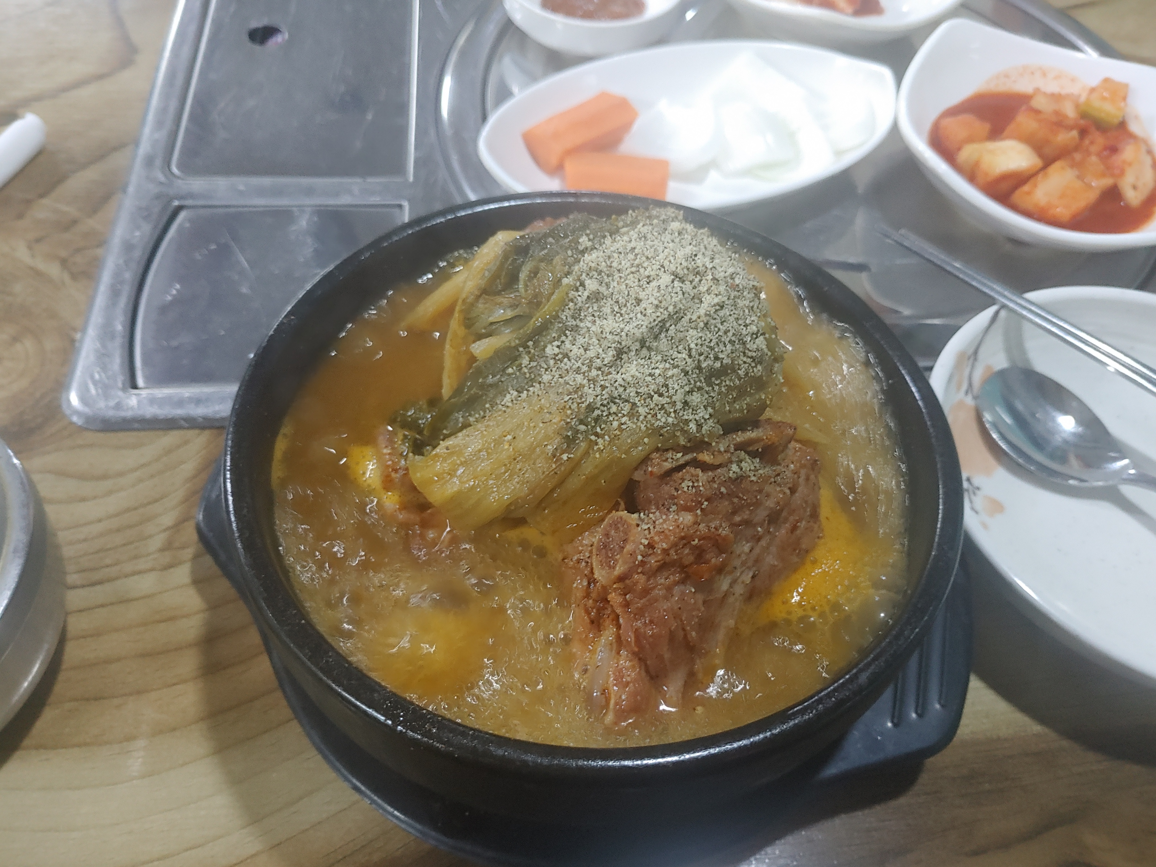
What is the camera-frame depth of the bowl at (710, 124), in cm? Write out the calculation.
Edge pixels: (484, 124), (892, 124)
Physical size parallel to the image plane ≈ 18.9 cm
Size in pixels = 892 − 484 = 408 px
Focal length ≈ 870 px
Distance from the camera = focal length × physical size / size in pixels = 870 × 18.9 / 408 = 40.3 cm
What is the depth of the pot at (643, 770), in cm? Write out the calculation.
Edge pixels: (197, 511), (959, 511)
Physical size parallel to the image plane ≈ 23.0 cm
Size in pixels = 959 − 197 = 762 px
Distance from the camera = focal length × physical size / size in pixels = 870 × 23.0 / 762 = 26.3 cm
